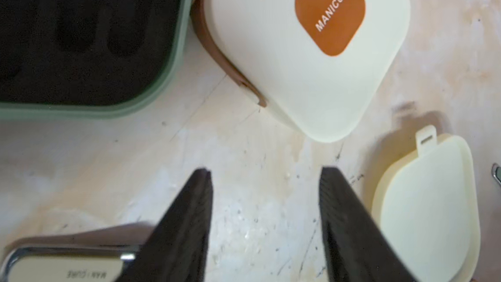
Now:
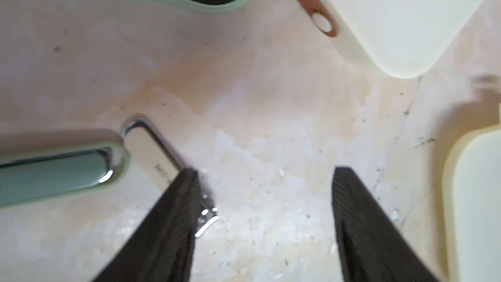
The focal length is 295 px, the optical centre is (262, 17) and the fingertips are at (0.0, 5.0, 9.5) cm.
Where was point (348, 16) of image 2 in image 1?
[275, 92]
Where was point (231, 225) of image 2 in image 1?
out of view
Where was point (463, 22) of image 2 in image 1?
[384, 71]
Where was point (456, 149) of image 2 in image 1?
[382, 184]
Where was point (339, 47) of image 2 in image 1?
[270, 111]
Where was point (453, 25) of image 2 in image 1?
[377, 78]
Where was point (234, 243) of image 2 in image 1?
out of view
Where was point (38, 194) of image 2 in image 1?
out of view
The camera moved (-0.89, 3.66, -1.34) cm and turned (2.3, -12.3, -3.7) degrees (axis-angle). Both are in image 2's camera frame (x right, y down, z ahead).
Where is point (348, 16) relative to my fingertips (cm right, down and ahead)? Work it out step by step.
In image 1: (275, 92)
Lens distortion: small
Without the rotation = (275, 92) rotated by (-2.3, 12.3, 3.7) degrees = (335, 110)
Shift in y = 110 - 16 = 94 px
Pixels from centre = 110 - 17 = 93 px
Depth = (focal length * move down - pixels from centre * move ahead) / shift = (295 * 3.66 - 93 * (-1.34)) / 94 = (1079.7 - (-124.62)) / 94 = 1204.32 / 94 = 12.8 cm
Right of the camera = (x - centre x) * depth / focal length = (348 - 262) * 12.8 / 295 = 3.7 cm
Down from the camera = (y - centre y) * depth / focal length = (16 - 17) * 12.8 / 295 = 0.0 cm
Offset = (right, down, depth) - fingertips = (3.7, 0.0, 12.8) - (0.0, 5.0, 9.5) = (3.7, -5.0, 3.3) cm
Would the fingertips close on that exact spot? no
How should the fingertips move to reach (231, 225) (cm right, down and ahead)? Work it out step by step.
In image 1: out of view, so can't triangulate
Depth: about 14.1 cm
Right of the camera: about -1.5 cm
Down from the camera: about 9.3 cm
Offset = (right, down, depth) - fingertips = (-1.5, 9.3, 14.1) - (0.0, 5.0, 9.5) = (-1.5, 4.3, 4.6) cm
Would the fingertips close on that exact spot? no
